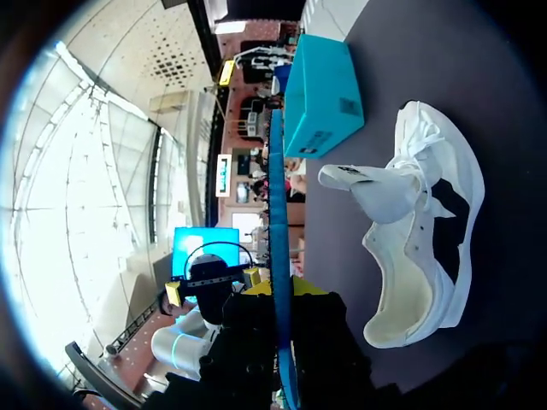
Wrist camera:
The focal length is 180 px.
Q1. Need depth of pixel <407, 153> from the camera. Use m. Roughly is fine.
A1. 0.14 m

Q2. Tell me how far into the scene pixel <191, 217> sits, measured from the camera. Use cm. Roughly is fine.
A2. 545 cm

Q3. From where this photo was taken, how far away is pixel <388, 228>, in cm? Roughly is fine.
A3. 16 cm

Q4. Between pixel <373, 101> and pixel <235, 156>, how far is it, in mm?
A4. 6515 mm

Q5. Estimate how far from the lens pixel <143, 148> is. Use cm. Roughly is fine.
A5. 408 cm

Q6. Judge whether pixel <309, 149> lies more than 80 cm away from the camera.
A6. no

